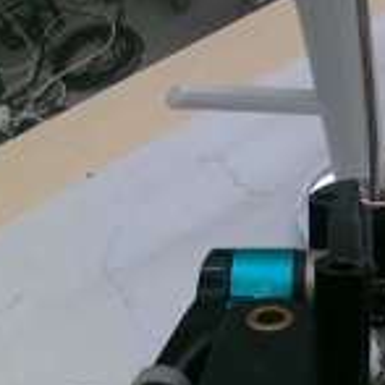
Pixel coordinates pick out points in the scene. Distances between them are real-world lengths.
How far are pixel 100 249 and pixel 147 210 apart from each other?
1.08 inches

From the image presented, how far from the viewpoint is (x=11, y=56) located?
62.08 inches

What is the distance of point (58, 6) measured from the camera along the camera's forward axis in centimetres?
165.1

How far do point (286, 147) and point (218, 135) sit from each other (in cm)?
3.8

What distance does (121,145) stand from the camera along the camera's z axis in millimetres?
340

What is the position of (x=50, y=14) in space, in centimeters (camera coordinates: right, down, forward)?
(-34.8, -45.7, 159.0)

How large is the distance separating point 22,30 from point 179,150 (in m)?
1.375

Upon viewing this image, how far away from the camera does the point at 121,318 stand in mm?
250

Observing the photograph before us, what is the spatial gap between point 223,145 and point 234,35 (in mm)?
114

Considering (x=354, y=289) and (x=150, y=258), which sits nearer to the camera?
(x=354, y=289)

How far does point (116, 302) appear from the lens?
256 mm

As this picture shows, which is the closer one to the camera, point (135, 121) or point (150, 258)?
point (150, 258)

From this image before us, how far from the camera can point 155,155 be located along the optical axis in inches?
11.89

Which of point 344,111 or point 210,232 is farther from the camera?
point 210,232

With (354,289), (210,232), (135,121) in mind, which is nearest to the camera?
(354,289)

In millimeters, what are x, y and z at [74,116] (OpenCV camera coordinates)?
(-68, -46, 371)

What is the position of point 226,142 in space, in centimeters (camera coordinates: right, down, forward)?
(1.8, -2.5, 29.2)

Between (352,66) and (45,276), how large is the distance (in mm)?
177

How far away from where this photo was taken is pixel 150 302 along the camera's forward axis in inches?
9.86

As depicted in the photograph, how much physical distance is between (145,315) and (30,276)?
0.206ft

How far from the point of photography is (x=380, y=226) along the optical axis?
0.088 metres

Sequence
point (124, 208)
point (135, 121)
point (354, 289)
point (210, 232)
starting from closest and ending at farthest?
point (354, 289), point (210, 232), point (124, 208), point (135, 121)

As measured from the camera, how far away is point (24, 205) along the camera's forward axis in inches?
13.18
